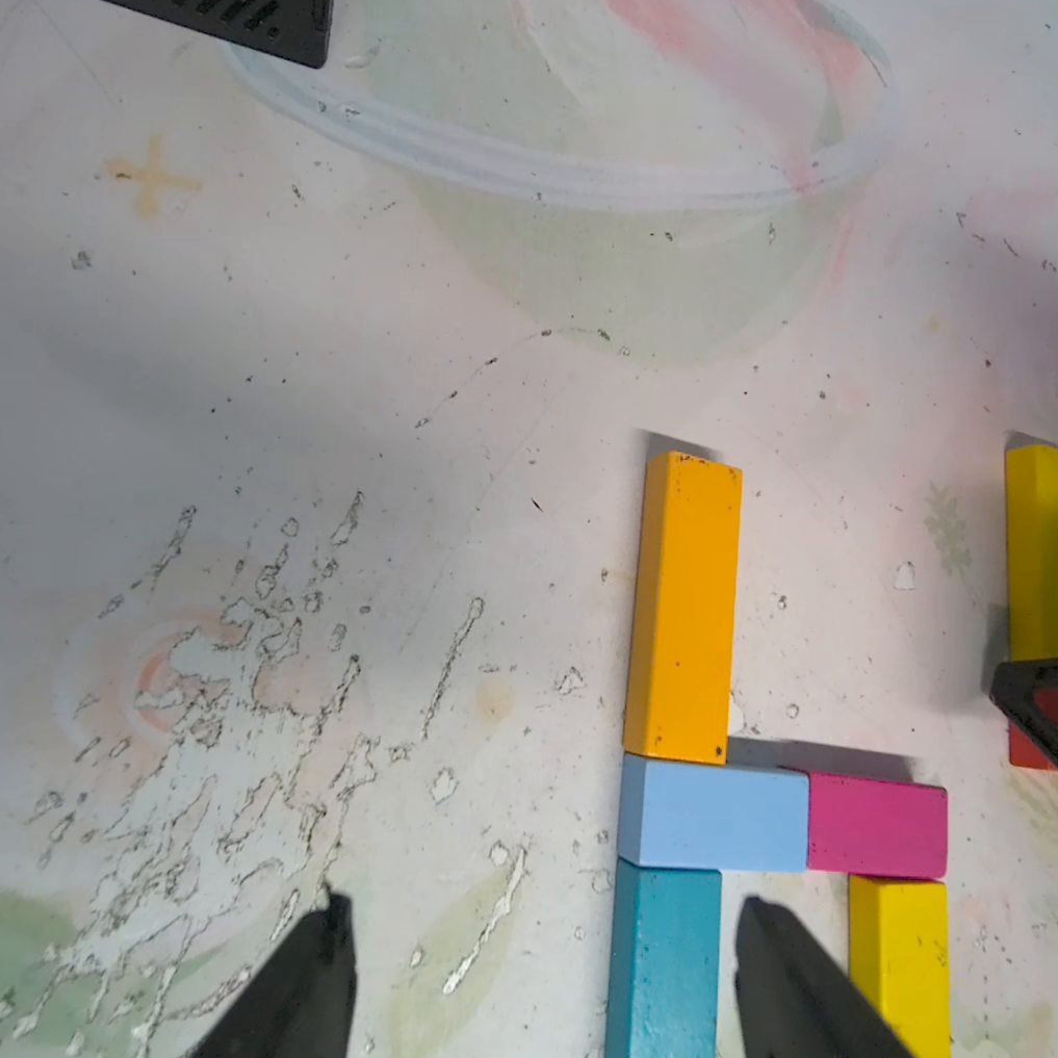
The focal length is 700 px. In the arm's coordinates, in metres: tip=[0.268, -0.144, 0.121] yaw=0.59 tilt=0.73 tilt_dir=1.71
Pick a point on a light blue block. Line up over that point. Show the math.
Light blue block: at (715, 818)
Where the gripper would land: (403, 765)
Error right in the picture ~ 0.091 m
Error up in the picture ~ -0.017 m
Picture right, in the arm's axes = (cos(yaw), sin(yaw)) = (cos(0.59), sin(0.59)) = (0.831, 0.556)
Picture up, in the arm's axes = (-sin(yaw), cos(yaw)) = (-0.556, 0.831)
Move = error right * picture right + error up * picture up = 0.091 * (0.831, 0.556) + (-0.017) * (-0.556, 0.831) = (0.085, 0.036) m
New position = tip + move = (0.268, -0.144) + (0.085, 0.036) = (0.353, -0.108) m
Length of the move = sqrt(0.085**2 + 0.036**2) = 0.092 m
Lined up already (within 0.02 m)? 0.092 >= 0.02, so no
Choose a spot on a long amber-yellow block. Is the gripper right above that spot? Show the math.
Long amber-yellow block: at (687, 574)
Where the gripper would land: (403, 765)
Error right in the picture ~ 0.083 m
Error up in the picture ~ 0.052 m
Picture right, in the arm's axes = (cos(yaw), sin(yaw)) = (cos(0.59), sin(0.59)) = (0.831, 0.556)
Picture up, in the arm's axes = (-sin(yaw), cos(yaw)) = (-0.556, 0.831)
Move = error right * picture right + error up * picture up = 0.083 * (0.831, 0.556) + 0.052 * (-0.556, 0.831) = (0.040, 0.089) m
New position = tip + move = (0.268, -0.144) + (0.040, 0.089) = (0.308, -0.055) m
Length of the move = sqrt(0.040**2 + 0.089**2) = 0.098 m
Lined up (within 0.02 m)? 0.098 >= 0.02, so no
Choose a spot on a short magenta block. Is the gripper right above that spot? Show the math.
Short magenta block: at (874, 822)
Where the gripper would land: (403, 765)
Error right in the picture ~ 0.152 m
Error up in the picture ~ -0.022 m
Picture right, in the arm's axes = (cos(yaw), sin(yaw)) = (cos(0.59), sin(0.59)) = (0.831, 0.556)
Picture up, in the arm's axes = (-sin(yaw), cos(yaw)) = (-0.556, 0.831)
Move = error right * picture right + error up * picture up = 0.152 * (0.831, 0.556) + (-0.022) * (-0.556, 0.831) = (0.139, 0.066) m
New position = tip + move = (0.268, -0.144) + (0.139, 0.066) = (0.407, -0.078) m
Length of the move = sqrt(0.139**2 + 0.066**2) = 0.154 m
Lined up (within 0.02 m)? 0.154 >= 0.02, so no
